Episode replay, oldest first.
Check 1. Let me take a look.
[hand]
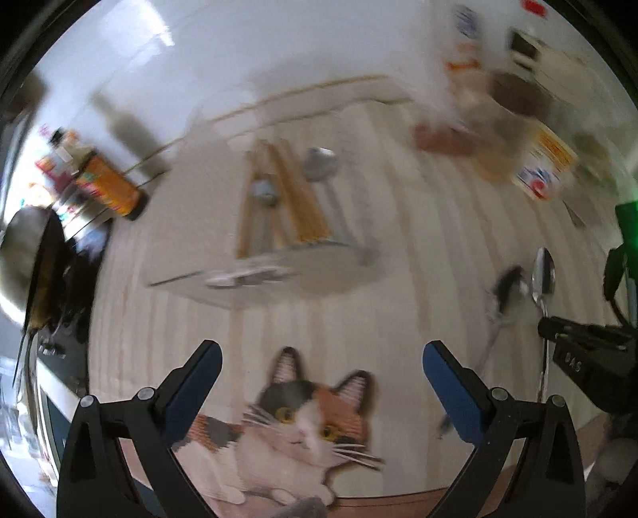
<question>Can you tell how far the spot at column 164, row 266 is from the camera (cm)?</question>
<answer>29.4</answer>
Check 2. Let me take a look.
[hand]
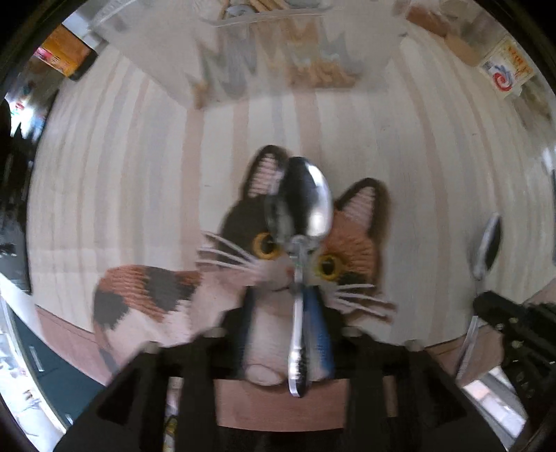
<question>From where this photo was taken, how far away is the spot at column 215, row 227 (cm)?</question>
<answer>17.0</answer>
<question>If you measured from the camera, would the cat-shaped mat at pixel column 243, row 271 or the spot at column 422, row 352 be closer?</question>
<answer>spot at column 422, row 352</answer>
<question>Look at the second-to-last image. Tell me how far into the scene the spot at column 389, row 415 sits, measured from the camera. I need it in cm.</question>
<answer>17.7</answer>
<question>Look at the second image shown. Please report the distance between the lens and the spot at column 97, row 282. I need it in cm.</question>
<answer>18.9</answer>
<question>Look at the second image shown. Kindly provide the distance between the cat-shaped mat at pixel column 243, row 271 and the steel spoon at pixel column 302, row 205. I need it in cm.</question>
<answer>7.0</answer>
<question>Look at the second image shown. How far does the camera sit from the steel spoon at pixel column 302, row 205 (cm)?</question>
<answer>15.6</answer>
